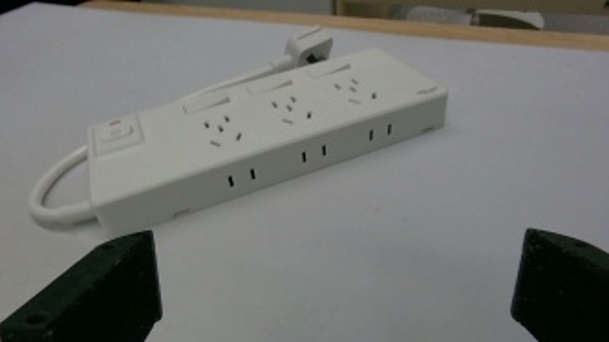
Operator: Which way, right or left, should you tell someone standing behind the camera and facing the same way to turn so the power strip is straight ahead?
Robot: Left
Operator: Scanning upward from the bottom edge of the image, which of the plug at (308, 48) or the power strip do you hit last?
Robot: The plug
Operator: When pixel columns are numbered from the left, which object has the smaller column index, the plug or the power strip?
Robot: The power strip
